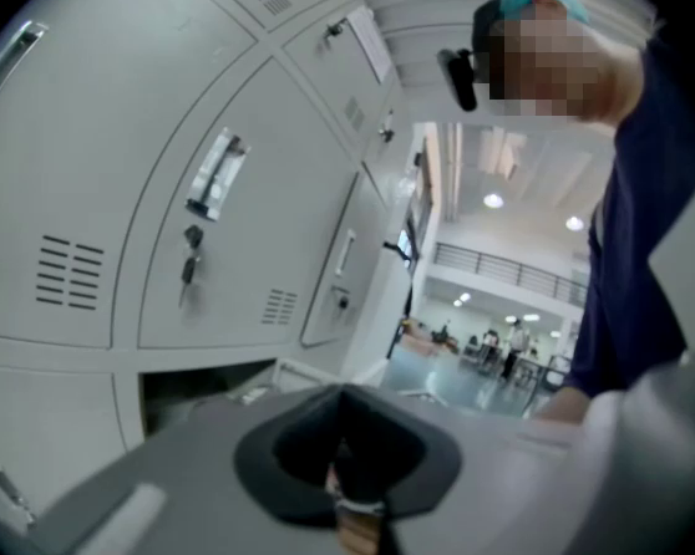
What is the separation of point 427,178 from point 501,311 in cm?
440.3

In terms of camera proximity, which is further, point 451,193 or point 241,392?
point 451,193

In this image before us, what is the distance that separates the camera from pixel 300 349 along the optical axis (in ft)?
1.28

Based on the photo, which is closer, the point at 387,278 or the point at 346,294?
the point at 346,294

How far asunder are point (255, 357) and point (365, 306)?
425mm

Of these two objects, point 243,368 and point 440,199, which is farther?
point 440,199

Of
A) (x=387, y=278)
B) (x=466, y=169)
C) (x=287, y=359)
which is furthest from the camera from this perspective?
(x=466, y=169)

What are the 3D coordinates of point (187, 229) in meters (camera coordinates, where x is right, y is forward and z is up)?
(-0.172, 0.163, 0.056)

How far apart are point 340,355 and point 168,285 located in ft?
1.74

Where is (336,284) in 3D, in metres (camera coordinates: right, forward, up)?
(-0.025, 0.434, -0.016)

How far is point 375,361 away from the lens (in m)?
0.85

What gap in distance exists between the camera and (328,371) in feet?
1.77

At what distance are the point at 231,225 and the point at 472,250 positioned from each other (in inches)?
256.90

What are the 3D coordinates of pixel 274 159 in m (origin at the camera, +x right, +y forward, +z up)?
(-0.101, 0.235, 0.170)

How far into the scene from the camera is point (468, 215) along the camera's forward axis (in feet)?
18.26

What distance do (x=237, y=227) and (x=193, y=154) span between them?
3.93 inches

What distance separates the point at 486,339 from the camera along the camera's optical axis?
3.54 meters

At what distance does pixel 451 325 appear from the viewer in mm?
5274

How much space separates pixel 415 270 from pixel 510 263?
10.122 ft

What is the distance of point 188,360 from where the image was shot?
18.2 centimetres

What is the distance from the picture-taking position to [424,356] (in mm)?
3694

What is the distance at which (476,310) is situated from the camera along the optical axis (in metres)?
5.09

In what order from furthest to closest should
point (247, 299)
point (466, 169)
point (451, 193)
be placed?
point (451, 193) > point (466, 169) > point (247, 299)
